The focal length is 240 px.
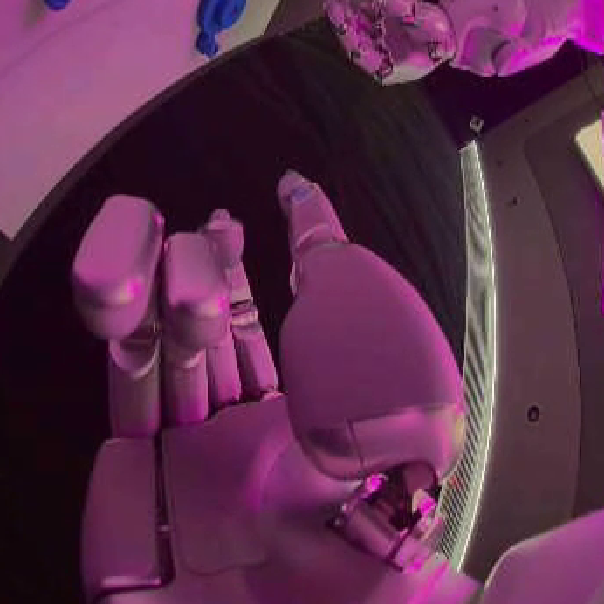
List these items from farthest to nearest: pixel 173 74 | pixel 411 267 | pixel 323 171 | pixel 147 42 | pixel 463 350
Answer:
pixel 463 350 → pixel 411 267 → pixel 323 171 → pixel 173 74 → pixel 147 42

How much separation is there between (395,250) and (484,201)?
1528 millimetres

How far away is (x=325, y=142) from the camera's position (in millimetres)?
821

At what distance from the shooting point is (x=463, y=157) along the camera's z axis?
6.781 feet

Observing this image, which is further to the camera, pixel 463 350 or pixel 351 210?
pixel 463 350

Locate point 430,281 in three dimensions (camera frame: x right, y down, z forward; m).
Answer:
(0.738, -0.074, 1.247)

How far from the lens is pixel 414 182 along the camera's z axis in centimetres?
124.2

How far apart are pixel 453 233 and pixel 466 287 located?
15.80 inches

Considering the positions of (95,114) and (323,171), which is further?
(323,171)

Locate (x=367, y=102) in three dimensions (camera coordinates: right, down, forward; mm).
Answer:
(368, -837, 1039)

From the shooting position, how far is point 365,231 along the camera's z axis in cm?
92.1

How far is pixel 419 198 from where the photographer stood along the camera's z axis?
1262 mm

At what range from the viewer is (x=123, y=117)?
0.483ft

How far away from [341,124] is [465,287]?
1.488 metres

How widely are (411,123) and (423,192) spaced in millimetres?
442

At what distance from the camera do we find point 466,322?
160.3cm

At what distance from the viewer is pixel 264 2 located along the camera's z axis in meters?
0.192

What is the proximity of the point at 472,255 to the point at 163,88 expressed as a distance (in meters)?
2.251

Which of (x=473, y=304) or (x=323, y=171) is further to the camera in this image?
(x=473, y=304)

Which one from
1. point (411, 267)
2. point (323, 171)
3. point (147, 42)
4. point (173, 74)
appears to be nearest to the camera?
point (147, 42)

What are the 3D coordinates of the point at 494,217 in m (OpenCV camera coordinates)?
(1.691, -0.518, 1.605)

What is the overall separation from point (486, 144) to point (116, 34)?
9.542ft

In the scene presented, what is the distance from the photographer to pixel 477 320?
153.2 cm
